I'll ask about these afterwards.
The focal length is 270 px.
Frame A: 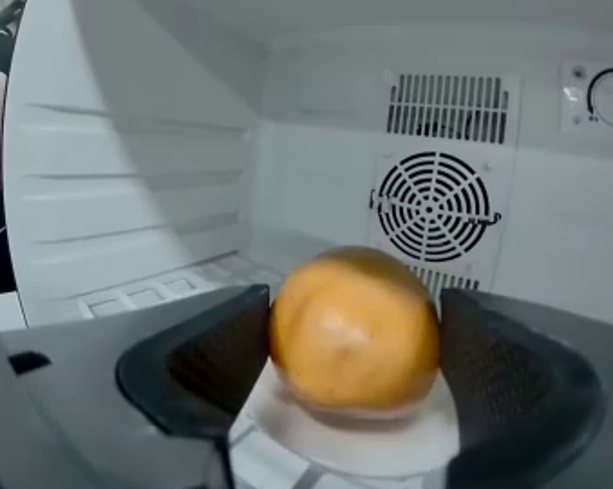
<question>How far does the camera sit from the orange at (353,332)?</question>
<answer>about 0.087 meters</answer>
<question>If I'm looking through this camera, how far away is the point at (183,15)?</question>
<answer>about 0.145 meters</answer>
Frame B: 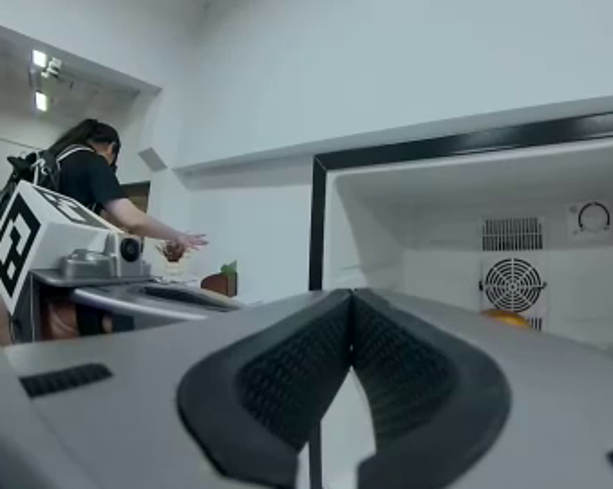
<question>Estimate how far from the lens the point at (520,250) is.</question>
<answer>about 0.348 meters</answer>
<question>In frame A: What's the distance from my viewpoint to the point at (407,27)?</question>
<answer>about 0.155 meters</answer>
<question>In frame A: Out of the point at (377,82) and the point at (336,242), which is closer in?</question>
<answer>the point at (377,82)</answer>
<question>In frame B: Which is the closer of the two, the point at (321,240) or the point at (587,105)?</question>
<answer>the point at (321,240)</answer>
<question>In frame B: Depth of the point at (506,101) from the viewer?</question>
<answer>about 0.638 meters</answer>
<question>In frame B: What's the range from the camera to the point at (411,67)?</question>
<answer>about 0.833 meters</answer>
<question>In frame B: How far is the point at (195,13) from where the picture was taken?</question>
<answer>about 1.943 meters</answer>
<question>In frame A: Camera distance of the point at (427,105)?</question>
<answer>about 0.177 meters</answer>
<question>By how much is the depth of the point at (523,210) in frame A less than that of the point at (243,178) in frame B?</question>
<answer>1.494 meters</answer>
